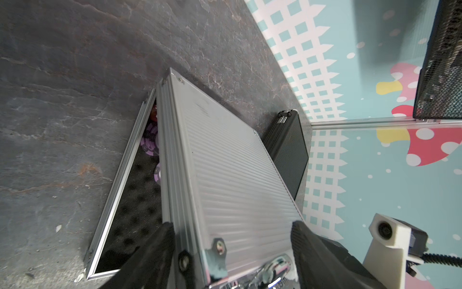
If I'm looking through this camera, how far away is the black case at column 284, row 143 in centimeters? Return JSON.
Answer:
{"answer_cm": 43.2}
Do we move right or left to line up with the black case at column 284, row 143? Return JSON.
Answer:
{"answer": "right"}
